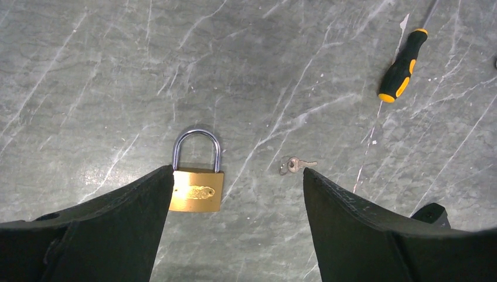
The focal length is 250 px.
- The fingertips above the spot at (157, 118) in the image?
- No.
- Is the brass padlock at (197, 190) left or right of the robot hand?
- I'd say left.
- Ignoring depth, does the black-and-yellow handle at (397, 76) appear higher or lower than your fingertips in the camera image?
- In the camera image, the black-and-yellow handle at (397, 76) appears higher than the fingertips.
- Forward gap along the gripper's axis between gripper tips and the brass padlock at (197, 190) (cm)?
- 6.3 centimeters along the approach axis.
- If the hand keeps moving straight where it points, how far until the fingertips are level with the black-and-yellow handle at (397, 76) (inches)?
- That'd be 7.4 inches.
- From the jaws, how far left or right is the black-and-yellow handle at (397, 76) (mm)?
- About 195 millimeters right, I think.
